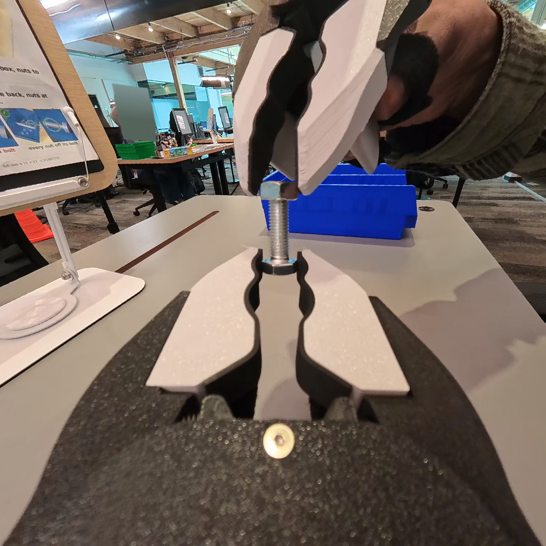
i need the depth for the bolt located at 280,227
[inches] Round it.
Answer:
Roughly 5 inches.
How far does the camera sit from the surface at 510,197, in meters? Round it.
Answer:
It's roughly 2.69 meters from the lens.
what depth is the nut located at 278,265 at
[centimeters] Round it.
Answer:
It's about 12 centimeters away.
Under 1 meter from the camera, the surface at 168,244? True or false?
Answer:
True
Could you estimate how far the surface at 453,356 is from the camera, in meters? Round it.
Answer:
The depth is 0.23 meters.
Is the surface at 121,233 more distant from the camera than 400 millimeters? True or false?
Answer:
True
